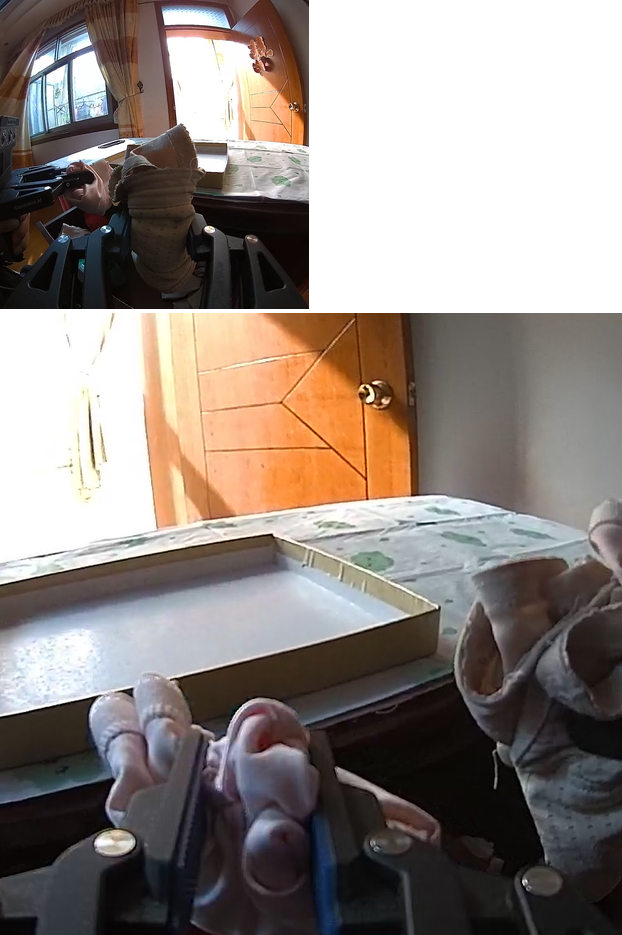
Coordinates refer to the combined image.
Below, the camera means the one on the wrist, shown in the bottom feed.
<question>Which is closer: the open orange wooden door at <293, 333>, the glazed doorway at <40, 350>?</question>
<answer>The open orange wooden door.</answer>
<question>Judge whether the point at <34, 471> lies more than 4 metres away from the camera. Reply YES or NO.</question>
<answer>NO.</answer>
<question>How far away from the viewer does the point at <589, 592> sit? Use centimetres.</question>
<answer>13 centimetres.</answer>
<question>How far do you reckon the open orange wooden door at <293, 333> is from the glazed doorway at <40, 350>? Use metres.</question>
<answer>2.16 metres.</answer>
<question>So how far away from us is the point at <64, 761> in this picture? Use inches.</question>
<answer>8 inches.</answer>
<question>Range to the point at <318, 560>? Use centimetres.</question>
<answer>43 centimetres.</answer>
